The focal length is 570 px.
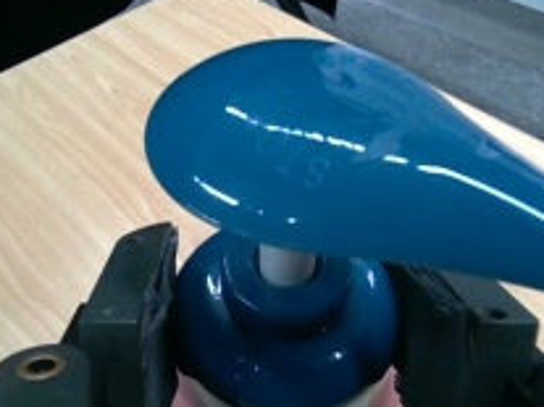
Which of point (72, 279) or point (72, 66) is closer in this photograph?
point (72, 279)

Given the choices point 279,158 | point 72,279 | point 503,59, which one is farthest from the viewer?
point 503,59

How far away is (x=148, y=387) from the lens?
0.07 meters

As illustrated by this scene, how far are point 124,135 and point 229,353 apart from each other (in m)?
0.43

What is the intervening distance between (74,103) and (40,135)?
4.8cm

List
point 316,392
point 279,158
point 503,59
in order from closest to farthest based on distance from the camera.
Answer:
point 279,158 < point 316,392 < point 503,59

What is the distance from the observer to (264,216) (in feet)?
0.18

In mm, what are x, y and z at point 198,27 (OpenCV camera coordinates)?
(-78, -182, 600)

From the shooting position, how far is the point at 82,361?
6.7cm

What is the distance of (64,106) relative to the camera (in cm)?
51.4

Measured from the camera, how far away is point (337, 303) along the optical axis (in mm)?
76

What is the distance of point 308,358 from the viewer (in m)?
0.08

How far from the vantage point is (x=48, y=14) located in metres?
1.32

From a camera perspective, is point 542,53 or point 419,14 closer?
point 542,53

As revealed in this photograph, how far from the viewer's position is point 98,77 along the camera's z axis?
0.54 metres

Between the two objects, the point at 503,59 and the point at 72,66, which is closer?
the point at 72,66

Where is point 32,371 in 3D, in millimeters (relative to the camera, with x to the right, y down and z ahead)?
(-28, 20, 65)

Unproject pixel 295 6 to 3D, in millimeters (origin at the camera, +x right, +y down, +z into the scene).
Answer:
(58, -512, 1527)

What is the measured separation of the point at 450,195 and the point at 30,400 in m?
0.05

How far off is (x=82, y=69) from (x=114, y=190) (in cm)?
17.5

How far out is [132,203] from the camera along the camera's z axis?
433 millimetres

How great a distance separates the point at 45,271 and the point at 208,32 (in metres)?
0.32

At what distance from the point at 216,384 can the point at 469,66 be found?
1.64 metres
